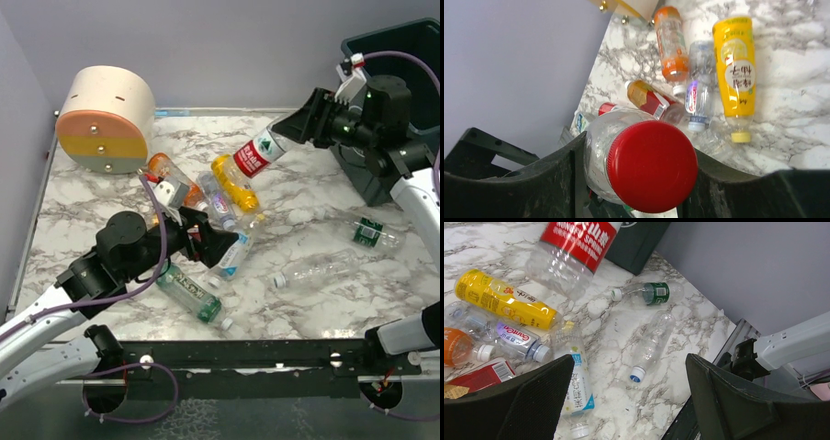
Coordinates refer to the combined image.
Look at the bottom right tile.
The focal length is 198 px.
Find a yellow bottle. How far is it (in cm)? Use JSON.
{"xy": [503, 299], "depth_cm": 37.3}
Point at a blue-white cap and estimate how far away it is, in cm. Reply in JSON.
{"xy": [637, 374], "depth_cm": 41.8}
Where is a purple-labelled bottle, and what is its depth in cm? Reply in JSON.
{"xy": [512, 337], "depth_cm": 34.9}
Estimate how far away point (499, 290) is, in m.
0.37
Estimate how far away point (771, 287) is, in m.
0.64
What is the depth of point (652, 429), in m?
0.42
